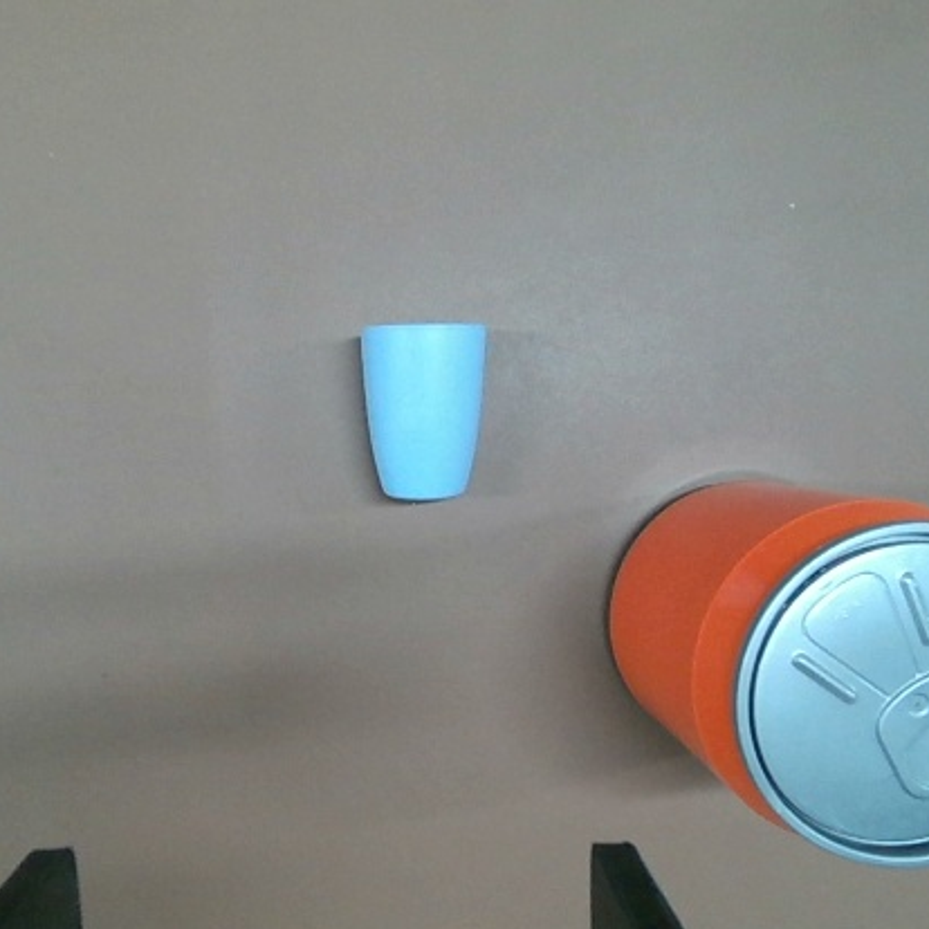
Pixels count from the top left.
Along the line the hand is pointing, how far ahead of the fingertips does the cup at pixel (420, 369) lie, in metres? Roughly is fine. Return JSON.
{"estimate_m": 0.37}
